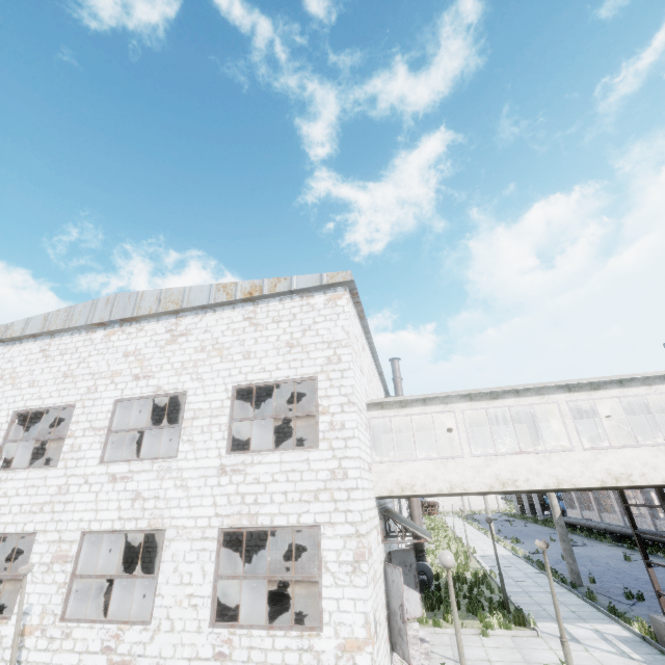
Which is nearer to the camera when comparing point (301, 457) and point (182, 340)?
point (301, 457)

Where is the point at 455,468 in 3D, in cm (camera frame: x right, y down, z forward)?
(393, 433, 1062)

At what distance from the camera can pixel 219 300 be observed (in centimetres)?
1203

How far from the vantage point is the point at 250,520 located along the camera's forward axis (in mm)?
8922

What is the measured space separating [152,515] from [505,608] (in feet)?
47.9

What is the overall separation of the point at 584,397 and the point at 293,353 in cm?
941

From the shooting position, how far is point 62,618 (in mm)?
9008

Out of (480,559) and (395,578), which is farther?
(480,559)

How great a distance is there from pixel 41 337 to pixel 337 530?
562 inches

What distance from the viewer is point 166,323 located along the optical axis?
1256 centimetres

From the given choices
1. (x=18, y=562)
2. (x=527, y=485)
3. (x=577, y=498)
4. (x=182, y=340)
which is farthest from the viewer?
(x=577, y=498)

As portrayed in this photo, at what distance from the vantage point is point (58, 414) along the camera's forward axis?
19.3 meters

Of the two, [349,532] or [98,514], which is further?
[98,514]

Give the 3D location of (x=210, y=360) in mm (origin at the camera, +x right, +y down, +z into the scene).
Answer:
(-4185, 944, 11398)

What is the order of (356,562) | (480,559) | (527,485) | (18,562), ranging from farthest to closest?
1. (480,559)
2. (18,562)
3. (527,485)
4. (356,562)

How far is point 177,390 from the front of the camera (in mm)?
11203

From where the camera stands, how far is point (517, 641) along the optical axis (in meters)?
11.0

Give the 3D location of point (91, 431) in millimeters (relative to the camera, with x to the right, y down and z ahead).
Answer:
(-8167, 3369, 11289)

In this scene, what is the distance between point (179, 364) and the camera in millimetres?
11633

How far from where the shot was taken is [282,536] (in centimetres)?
1703

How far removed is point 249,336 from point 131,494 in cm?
590

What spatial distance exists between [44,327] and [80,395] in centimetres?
394

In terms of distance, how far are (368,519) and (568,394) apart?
754 cm
